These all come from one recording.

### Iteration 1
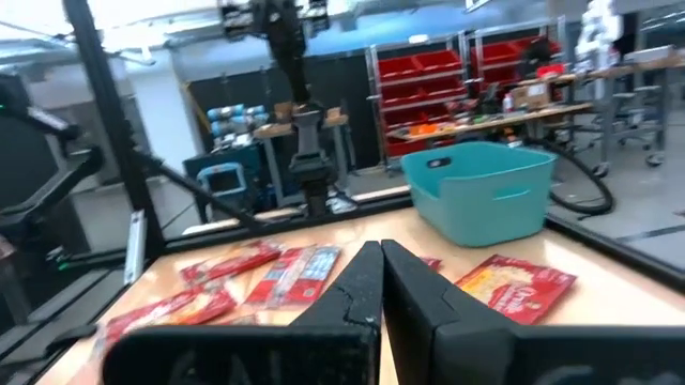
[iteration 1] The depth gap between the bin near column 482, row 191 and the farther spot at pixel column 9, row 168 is 6 feet.
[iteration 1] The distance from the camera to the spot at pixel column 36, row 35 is 12 feet.

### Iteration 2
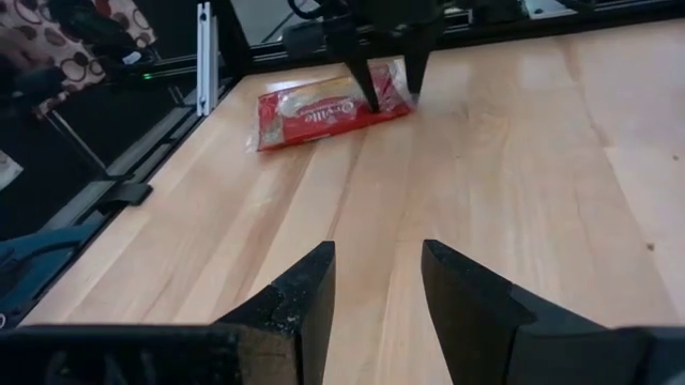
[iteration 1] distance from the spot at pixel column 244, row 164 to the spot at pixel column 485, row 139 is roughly 7 feet

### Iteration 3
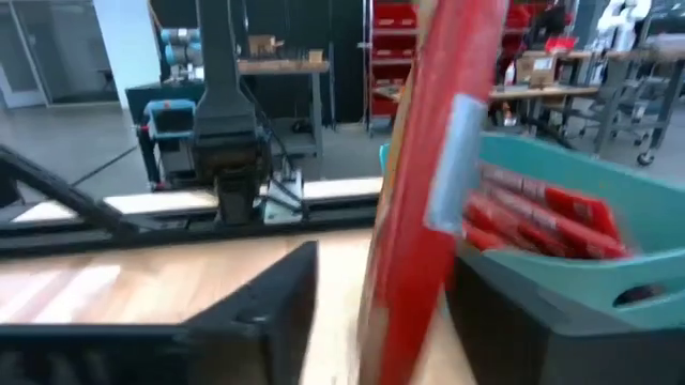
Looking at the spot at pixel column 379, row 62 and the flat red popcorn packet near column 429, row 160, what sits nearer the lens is the flat red popcorn packet near column 429, row 160.
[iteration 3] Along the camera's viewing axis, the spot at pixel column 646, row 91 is 10 feet out.
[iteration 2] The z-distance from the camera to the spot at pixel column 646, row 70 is 1 foot.
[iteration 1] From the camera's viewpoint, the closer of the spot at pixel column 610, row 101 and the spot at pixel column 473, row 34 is the spot at pixel column 610, row 101.
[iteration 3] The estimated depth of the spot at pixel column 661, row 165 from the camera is 10 feet.
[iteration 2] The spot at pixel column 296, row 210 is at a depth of 1 foot.
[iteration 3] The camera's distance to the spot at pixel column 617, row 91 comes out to 9 feet.
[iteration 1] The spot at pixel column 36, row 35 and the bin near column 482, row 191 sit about 17 feet from each other.
